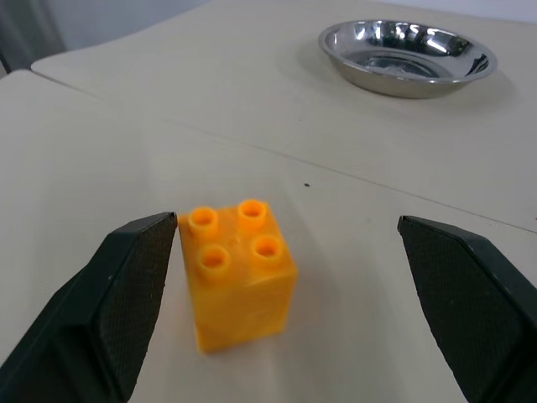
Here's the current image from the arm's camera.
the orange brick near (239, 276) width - 1.3 inches
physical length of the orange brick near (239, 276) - 1.9 inches
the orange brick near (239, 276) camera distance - 3.9 inches
